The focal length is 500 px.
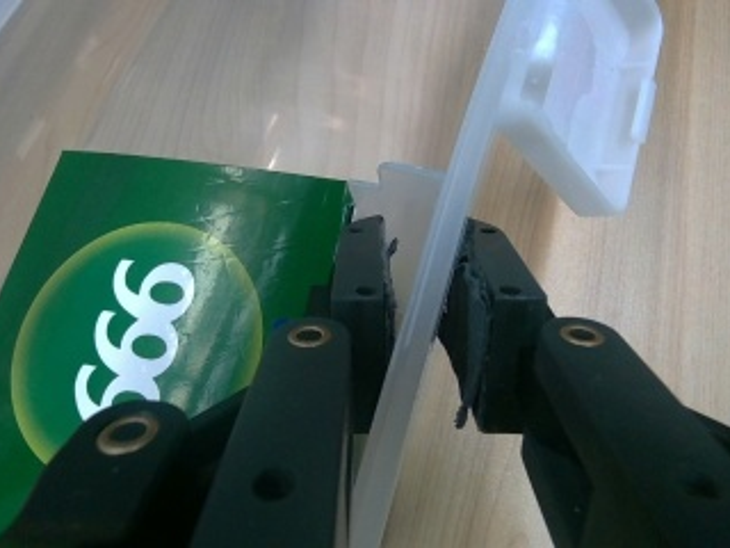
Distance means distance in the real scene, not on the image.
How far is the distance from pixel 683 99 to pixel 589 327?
6.60 inches

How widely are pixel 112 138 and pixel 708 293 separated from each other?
0.249 meters

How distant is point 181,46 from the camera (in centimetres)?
23.9

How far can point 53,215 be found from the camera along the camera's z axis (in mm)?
118

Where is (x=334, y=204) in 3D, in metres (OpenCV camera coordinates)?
(-0.006, -0.014, 0.098)

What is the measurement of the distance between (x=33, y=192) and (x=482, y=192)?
19.4 cm

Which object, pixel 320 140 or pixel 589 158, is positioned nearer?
pixel 589 158

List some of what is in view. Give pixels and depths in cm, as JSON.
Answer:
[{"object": "green box", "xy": [153, 332], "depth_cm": 10.6}]

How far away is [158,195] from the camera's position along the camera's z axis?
4.51 inches

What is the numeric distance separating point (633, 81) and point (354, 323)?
0.380ft

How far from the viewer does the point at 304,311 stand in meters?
0.091

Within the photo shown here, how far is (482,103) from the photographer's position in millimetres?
88

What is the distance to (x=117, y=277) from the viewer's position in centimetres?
11.0

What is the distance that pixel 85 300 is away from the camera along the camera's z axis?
4.32 inches

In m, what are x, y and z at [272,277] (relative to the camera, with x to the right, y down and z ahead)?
(-0.018, 0.001, 0.097)

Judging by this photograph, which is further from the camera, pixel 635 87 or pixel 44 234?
pixel 635 87

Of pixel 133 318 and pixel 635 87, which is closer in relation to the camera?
pixel 133 318

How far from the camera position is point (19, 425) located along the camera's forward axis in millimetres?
95
